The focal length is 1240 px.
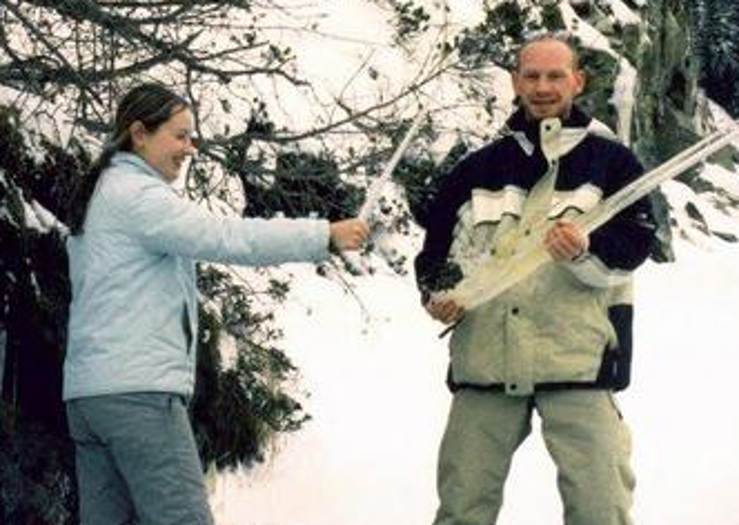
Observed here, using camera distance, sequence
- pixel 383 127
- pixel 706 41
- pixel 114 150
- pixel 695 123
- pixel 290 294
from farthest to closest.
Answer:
pixel 706 41
pixel 695 123
pixel 290 294
pixel 383 127
pixel 114 150

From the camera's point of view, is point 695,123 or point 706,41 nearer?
point 695,123

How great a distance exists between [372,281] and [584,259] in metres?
5.87

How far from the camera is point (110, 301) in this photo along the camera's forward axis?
3.59 metres

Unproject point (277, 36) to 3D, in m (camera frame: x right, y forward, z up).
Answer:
(-0.70, 9.61, 1.73)

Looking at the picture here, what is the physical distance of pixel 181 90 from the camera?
26.1ft

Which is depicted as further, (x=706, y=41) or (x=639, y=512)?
(x=706, y=41)

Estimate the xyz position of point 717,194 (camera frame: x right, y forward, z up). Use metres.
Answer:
(5.22, 18.18, 1.02)

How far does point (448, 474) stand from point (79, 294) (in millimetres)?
1263

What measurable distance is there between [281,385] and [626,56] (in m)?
9.02

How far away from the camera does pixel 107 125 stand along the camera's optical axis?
5.74 meters

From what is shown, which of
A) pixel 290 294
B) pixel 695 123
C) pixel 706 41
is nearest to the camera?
pixel 290 294

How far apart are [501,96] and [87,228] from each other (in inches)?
340

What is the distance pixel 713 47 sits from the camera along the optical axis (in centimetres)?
5299

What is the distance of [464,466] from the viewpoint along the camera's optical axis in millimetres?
3930

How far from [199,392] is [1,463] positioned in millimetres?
1317

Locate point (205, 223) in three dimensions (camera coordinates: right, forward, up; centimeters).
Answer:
(-45, 350, 11)

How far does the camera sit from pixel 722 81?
2051 inches

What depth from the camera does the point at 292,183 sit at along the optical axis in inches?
328

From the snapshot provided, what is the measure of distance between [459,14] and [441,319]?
874cm

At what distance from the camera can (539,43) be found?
159 inches

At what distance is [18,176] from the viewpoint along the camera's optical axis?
5.51 metres

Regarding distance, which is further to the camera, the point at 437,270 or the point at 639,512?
the point at 639,512
